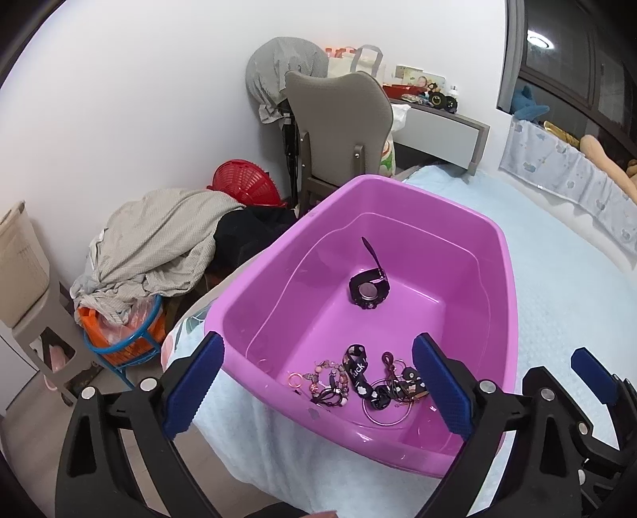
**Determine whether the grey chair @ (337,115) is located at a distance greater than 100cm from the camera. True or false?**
False.

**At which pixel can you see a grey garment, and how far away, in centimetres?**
(275,71), 82cm

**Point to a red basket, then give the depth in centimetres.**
(242,185), 95cm

